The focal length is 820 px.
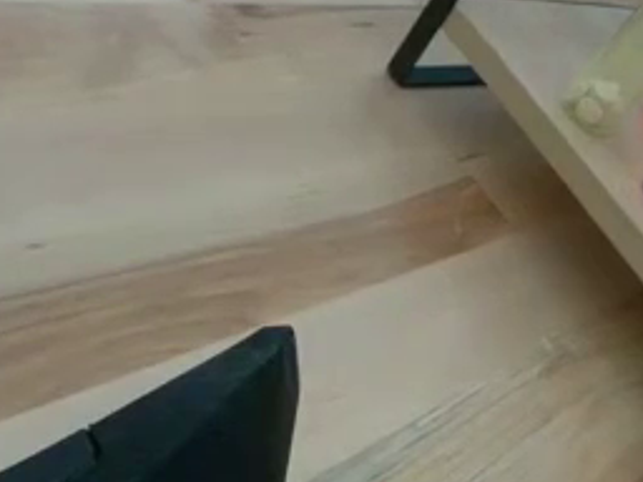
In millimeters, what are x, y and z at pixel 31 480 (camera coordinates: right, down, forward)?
(-23, 19, 70)

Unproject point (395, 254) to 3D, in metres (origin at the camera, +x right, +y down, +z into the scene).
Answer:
(0.025, 0.005, 0.272)

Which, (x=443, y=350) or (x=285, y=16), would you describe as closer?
(x=443, y=350)

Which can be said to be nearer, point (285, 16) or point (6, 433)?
point (6, 433)

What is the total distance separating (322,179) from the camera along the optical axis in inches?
11.00

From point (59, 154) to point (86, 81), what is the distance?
0.108ft

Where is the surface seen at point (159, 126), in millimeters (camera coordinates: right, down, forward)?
(-49, -35, 261)

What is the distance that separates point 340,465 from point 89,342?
6.9cm

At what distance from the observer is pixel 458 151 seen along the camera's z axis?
1.070ft

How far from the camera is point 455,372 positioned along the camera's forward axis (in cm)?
25.1

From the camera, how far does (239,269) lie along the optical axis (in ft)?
0.788

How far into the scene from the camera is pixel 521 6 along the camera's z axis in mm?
336

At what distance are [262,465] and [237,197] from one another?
16.9 centimetres

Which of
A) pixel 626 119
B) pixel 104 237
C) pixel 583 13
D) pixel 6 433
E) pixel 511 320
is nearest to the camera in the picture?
pixel 6 433

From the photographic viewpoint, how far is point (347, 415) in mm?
224

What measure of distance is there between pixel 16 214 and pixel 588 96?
0.196m

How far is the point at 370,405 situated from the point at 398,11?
212mm

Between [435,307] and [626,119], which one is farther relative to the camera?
[626,119]

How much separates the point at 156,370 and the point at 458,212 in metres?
0.136

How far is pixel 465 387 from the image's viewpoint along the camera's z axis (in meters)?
0.248

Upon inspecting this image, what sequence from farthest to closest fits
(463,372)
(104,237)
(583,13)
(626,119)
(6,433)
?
(583,13)
(626,119)
(463,372)
(104,237)
(6,433)

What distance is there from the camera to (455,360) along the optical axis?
0.254 m

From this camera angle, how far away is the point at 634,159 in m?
0.296
